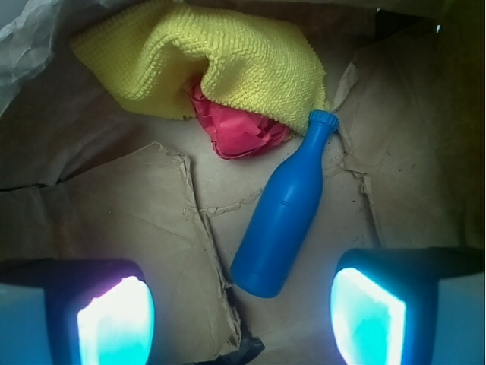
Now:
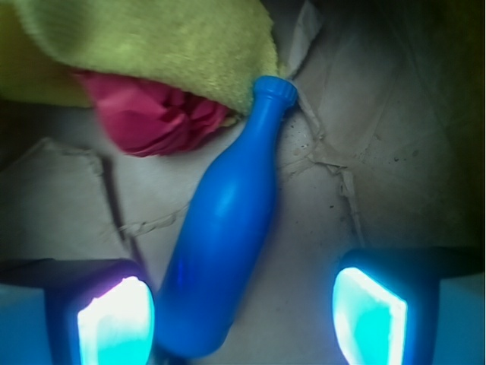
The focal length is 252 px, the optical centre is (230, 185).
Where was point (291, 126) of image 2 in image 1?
[328, 143]
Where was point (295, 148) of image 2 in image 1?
[330, 158]
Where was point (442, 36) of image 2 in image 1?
[437, 86]
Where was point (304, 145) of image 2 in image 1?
[336, 157]
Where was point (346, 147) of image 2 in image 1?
[367, 160]
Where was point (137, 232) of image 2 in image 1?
[212, 214]
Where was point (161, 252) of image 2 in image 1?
[229, 229]
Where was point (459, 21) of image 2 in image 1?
[451, 75]
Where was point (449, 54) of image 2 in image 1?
[441, 99]
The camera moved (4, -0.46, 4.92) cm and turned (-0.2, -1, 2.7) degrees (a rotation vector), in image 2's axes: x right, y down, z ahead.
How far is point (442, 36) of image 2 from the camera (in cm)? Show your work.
In image 1: (437, 86)
Lens distortion: too large to triangulate
Depth by eye ≈ 10.2 cm
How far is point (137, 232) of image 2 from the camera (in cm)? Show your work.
In image 1: (212, 214)
Lens distortion: small
Corrected for the turn = (212, 214) rotated by (0.2, 1, -2.7) degrees = (218, 214)
Disparity in x = 218 - 137 = 81 px
Pixels from centre = 218 - 230 = -12 px
Depth = (focal length * move right - pixels from centre * move ahead) / disparity = (252 * 4 - (-12) * 4.92) / 81 = (1008 - (-59.04)) / 81 = 1067.04 / 81 = 13.2 cm
